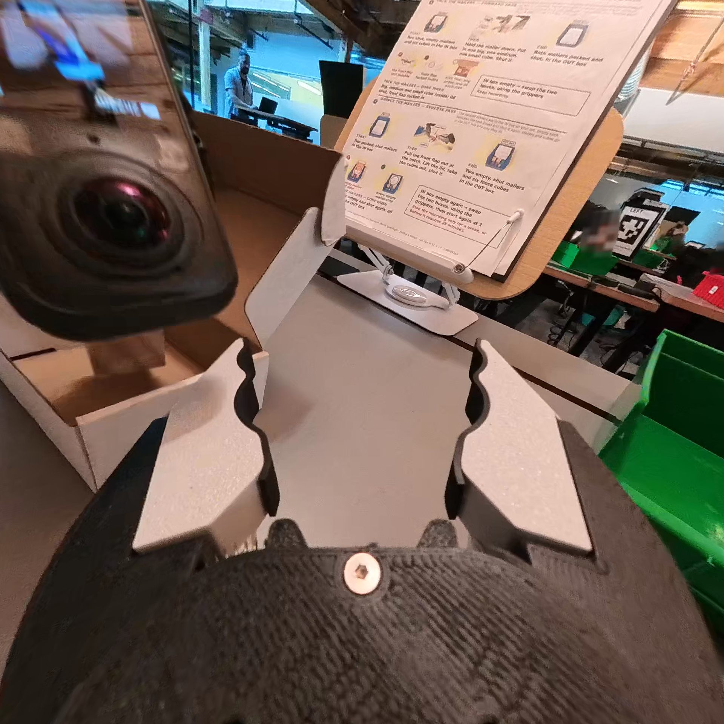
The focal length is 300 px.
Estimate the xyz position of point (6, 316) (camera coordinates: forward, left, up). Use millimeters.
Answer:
(204, 239, 31)

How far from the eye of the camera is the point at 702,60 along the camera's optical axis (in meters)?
4.009

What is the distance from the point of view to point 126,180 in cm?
6.2

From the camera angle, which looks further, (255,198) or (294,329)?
(294,329)

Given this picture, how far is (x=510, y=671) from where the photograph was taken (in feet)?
0.132

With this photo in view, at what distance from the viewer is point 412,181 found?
394 mm

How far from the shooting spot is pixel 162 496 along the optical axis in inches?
2.56

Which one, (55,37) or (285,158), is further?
(285,158)

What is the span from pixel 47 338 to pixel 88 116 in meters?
0.233

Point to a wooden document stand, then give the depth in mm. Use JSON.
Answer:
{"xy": [548, 218], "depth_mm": 335}

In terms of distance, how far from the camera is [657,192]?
2405 millimetres

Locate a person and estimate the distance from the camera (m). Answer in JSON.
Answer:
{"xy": [239, 88], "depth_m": 4.809}

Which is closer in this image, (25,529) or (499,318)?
(25,529)

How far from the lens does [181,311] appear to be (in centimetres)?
6.9

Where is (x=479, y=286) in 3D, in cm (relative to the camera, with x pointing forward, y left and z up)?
(35.8, -13.8, 8.9)

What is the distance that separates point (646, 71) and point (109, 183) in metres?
7.520

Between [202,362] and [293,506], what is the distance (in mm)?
147

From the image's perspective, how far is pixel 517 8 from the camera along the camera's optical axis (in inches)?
14.80

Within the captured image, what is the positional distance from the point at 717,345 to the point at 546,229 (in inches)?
59.79

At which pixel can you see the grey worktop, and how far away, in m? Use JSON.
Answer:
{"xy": [353, 391], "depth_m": 0.284}
